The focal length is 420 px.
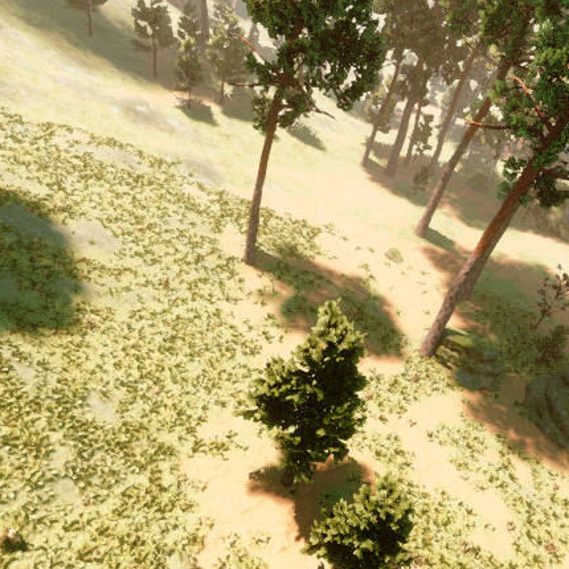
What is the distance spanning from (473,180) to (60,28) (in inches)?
2023

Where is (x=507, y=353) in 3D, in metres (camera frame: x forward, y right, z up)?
(29.30, 16.30, -5.13)

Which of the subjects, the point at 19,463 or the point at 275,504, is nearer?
the point at 19,463

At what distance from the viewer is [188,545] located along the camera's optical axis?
47.0ft

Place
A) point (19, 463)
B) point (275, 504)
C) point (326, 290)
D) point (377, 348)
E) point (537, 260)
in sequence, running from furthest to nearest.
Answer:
point (537, 260)
point (326, 290)
point (377, 348)
point (275, 504)
point (19, 463)

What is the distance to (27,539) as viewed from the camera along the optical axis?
13342 mm

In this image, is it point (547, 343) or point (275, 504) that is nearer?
point (275, 504)

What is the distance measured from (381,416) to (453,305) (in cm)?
863

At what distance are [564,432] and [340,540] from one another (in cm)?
1887

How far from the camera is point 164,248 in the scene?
28.1 meters

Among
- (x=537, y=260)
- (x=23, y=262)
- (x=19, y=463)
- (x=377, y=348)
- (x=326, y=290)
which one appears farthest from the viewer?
(x=537, y=260)

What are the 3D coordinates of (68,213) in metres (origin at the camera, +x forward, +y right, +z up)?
(26.44, -12.50, 3.91)

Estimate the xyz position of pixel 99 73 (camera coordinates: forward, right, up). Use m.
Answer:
(45.93, -17.86, 20.31)

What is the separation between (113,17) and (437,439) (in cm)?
6524

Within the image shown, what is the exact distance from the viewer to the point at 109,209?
2879 centimetres

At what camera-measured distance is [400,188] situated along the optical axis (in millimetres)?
52095

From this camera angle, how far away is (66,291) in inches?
888

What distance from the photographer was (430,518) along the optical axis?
1702 cm

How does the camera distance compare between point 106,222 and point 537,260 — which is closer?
point 106,222

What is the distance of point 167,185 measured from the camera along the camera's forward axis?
1365 inches

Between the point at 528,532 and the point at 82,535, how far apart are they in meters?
18.5

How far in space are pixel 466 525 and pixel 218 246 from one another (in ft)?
75.4

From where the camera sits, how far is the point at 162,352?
2150 cm
